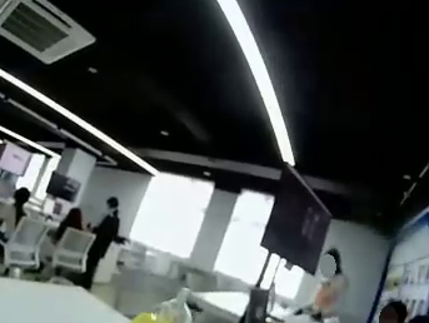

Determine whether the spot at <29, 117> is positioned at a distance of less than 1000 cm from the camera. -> Yep.
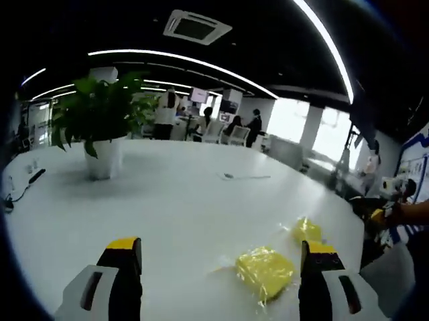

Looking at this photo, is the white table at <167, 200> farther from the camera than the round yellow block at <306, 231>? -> Yep.
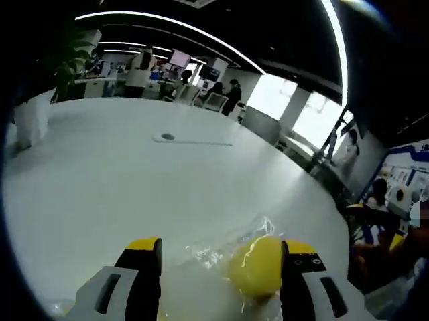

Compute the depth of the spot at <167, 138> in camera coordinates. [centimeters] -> About 36 cm.
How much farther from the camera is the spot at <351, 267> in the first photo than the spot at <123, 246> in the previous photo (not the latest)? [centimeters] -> 388 cm.
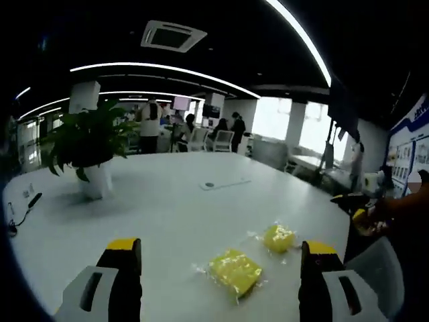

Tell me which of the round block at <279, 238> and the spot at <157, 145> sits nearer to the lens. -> The round block at <279, 238>.
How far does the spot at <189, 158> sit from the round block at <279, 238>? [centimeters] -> About 80 cm.
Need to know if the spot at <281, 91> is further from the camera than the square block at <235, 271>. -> Yep.
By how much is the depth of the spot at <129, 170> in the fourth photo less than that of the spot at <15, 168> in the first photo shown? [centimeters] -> 204 cm.
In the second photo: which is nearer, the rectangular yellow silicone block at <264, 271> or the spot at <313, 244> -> The spot at <313, 244>.
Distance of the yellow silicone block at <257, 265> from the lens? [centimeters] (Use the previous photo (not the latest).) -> About 13 cm.
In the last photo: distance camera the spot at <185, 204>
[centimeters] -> About 45 cm.
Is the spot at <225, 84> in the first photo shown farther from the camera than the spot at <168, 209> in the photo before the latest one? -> Yep.
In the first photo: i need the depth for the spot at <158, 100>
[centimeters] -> About 340 cm.
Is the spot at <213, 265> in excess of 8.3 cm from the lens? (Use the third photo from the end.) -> Yep.
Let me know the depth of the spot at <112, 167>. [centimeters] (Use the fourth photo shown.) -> About 60 cm.
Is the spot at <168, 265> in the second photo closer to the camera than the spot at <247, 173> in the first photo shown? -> Yep.
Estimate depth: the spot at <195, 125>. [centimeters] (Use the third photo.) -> About 55 cm.
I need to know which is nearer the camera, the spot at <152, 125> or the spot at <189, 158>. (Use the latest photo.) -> The spot at <189, 158>.
